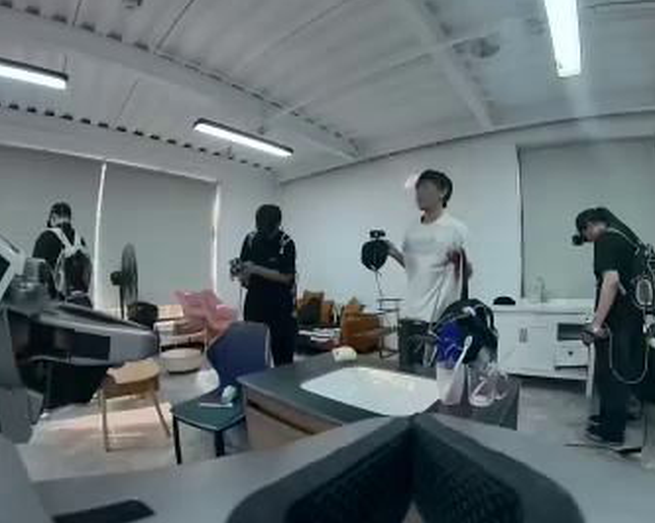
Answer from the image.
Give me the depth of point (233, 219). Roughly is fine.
It's roughly 503cm from the lens.
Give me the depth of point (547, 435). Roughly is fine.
It's roughly 138cm from the lens.
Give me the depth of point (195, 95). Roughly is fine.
It's roughly 263cm from the lens.
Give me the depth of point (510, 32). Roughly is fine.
It's roughly 131cm from the lens.
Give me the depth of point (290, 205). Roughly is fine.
It's roughly 532cm from the lens.
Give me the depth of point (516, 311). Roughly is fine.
It's roughly 222cm from the lens.
